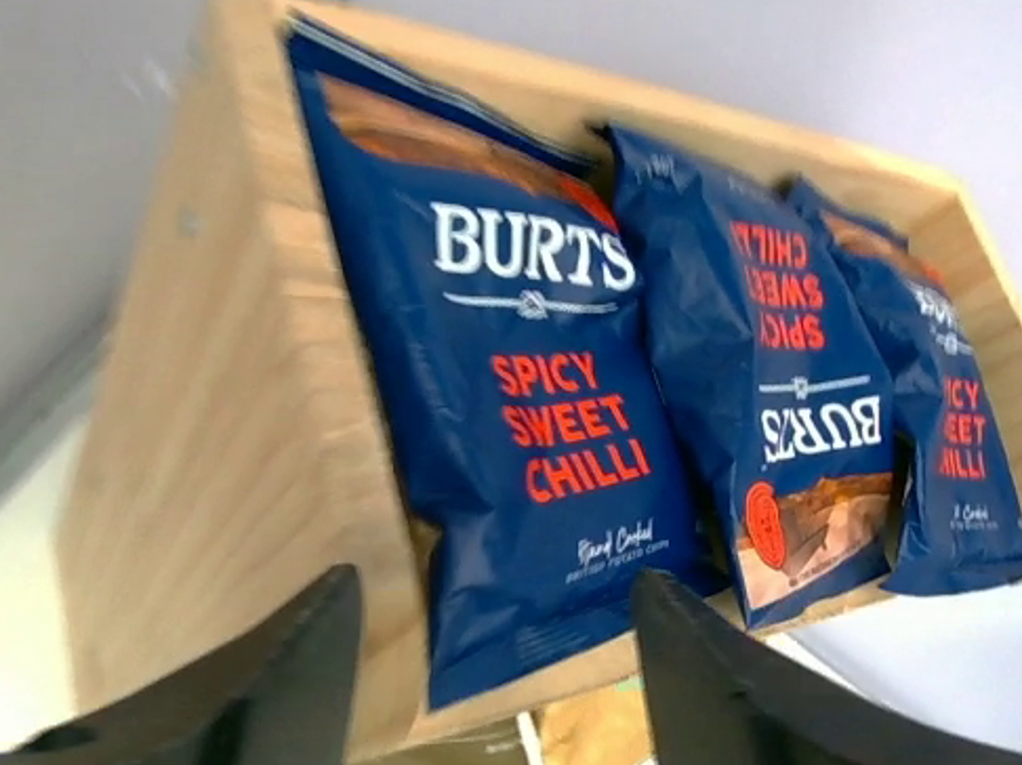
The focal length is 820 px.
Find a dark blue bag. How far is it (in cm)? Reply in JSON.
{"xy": [491, 274], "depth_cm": 23.6}
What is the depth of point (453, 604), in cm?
20.5
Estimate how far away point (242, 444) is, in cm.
21.6
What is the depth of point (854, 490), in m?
0.318
